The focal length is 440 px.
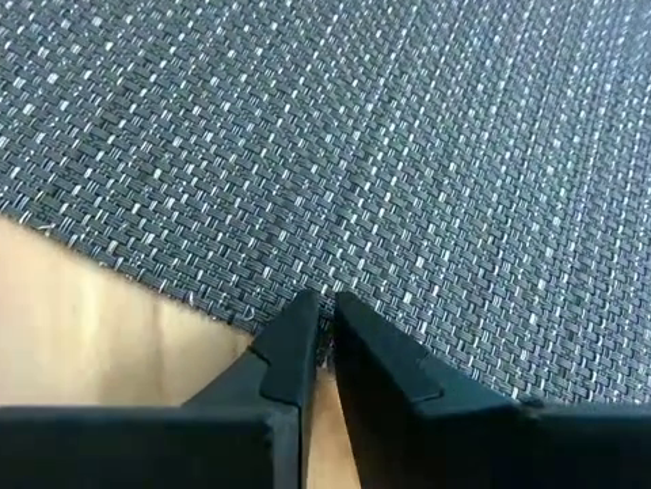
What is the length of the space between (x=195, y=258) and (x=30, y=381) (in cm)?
4.6

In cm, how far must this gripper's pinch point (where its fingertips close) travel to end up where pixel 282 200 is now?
3.5

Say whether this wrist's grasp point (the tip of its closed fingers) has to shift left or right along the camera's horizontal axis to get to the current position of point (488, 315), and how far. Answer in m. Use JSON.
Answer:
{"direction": "right", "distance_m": 0.042}

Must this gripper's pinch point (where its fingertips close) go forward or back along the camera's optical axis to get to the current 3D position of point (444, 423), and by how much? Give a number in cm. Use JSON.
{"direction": "back", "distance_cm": 6.0}

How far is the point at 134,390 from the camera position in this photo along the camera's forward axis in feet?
0.322

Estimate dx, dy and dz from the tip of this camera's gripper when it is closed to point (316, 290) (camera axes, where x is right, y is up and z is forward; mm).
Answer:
(-5, 7, 3)

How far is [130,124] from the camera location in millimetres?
113

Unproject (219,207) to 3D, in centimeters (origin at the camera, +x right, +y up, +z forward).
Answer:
(-2.8, 1.0, 11.2)

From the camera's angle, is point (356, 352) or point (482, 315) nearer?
point (356, 352)

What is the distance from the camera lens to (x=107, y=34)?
0.384ft

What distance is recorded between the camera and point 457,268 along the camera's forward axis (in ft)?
0.408

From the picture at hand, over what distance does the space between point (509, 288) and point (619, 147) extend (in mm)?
69

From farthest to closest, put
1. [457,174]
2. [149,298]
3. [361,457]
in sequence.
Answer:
[457,174] → [149,298] → [361,457]

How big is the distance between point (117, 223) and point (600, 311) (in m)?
0.136

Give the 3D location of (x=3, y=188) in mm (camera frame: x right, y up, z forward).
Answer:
(-79, 14, 101)

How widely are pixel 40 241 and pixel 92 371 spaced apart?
0.112 feet

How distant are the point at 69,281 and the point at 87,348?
17mm

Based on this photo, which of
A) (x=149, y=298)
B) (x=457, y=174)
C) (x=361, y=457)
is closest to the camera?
(x=361, y=457)

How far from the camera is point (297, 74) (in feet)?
0.423

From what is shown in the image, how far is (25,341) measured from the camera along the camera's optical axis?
0.096m

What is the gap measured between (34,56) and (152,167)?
44 millimetres

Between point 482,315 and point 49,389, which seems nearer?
point 49,389

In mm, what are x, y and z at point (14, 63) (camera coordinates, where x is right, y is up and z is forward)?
(-82, 48, 109)

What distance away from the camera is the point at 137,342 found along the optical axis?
0.100 metres

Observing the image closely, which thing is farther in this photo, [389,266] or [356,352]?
[389,266]

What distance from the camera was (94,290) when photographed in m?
0.101

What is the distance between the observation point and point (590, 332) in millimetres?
129
